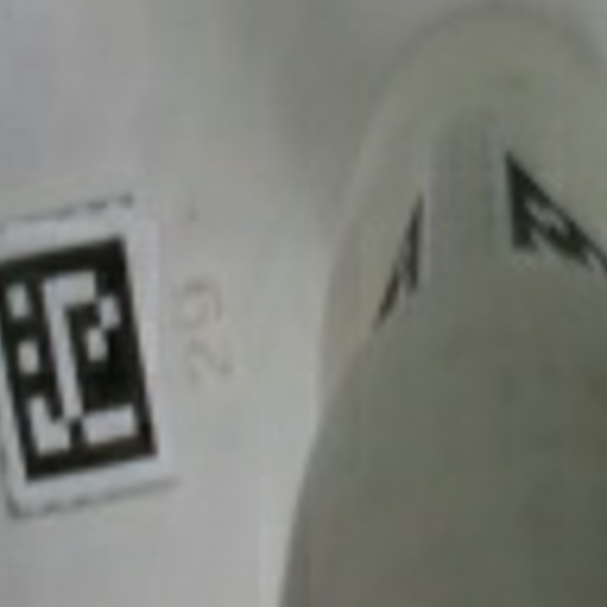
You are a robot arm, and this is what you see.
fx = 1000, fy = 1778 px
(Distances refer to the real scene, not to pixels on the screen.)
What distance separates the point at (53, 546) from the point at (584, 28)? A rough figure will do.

9 cm

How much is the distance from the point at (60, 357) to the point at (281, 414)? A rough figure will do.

3 cm

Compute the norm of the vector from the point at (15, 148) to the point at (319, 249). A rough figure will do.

4 cm

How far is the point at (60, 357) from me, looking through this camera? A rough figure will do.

16 cm

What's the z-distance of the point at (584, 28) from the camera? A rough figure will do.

13 cm

